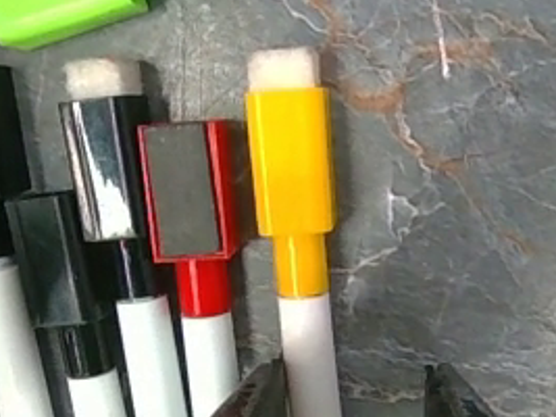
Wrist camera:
Input: What's the camera's distance to the spot at pixel <167, 80>? A rough figure will do. Write numbers in words.
Output: fifteen centimetres
Input: Need depth of the spot at pixel <98, 190> from the camera. A rough figure will do. Write numbers in words.
Output: fourteen centimetres
Input: What's the distance to the spot at pixel <334, 71> from the camera position? A rough figure will do. Write numbers in words.
Output: fourteen centimetres
Input: How far off is the spot at pixel <230, 386> from whoever took this picture? A rough figure will do. Write numbers in words.
Output: fifteen centimetres
